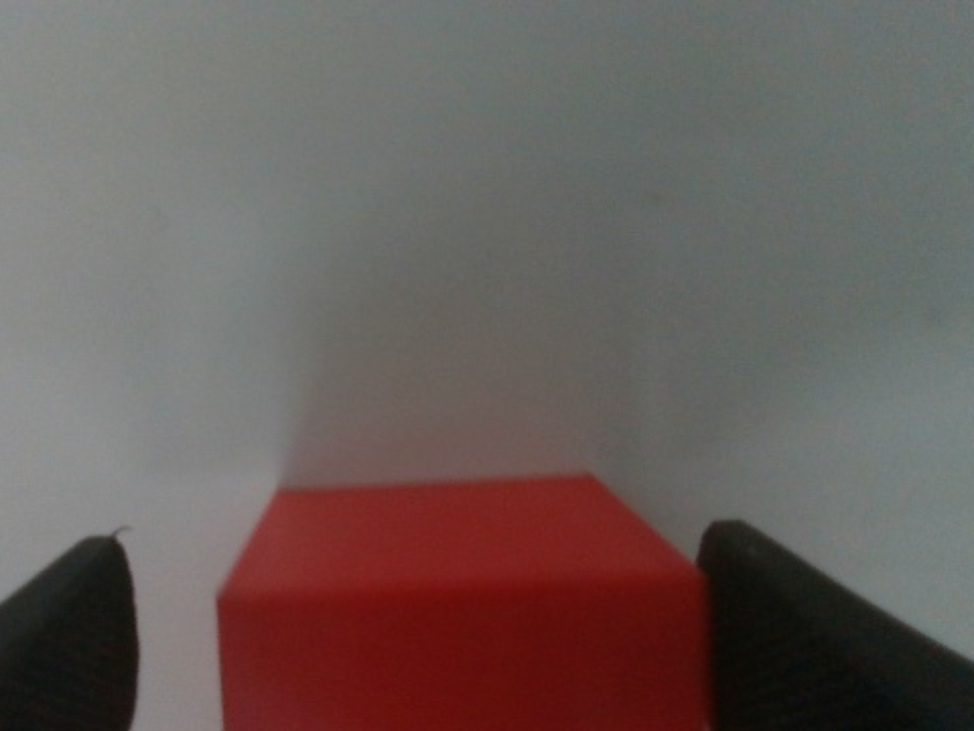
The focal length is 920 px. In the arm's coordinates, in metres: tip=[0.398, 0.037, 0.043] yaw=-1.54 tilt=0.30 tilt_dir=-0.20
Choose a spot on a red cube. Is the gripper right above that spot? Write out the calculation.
Red cube: at (453, 597)
Where the gripper would land: (411, 605)
Offset right in the picture ≈ 0.003 m
Offset up in the picture ≈ 0.006 m
Picture right, in the arm's axes = (cos(yaw), sin(yaw)) = (cos(-1.54), sin(-1.54)) = (0.031, -1.000)
Picture up, in the arm's axes = (-sin(yaw), cos(yaw)) = (1.000, 0.031)
Move = offset right × picture right + offset up × picture up = 0.003 × (0.031, -1.000) + 0.006 × (1.000, 0.031) = (0.006, -0.003) m
Goal = tip + move = (0.398, 0.037) + (0.006, -0.003) = (0.404, 0.034) m
Distance to move = √(0.006² + (-0.003)²) = 0.007 m
Lined up (within 0.02 m)? 0.007 < 0.02, so yes
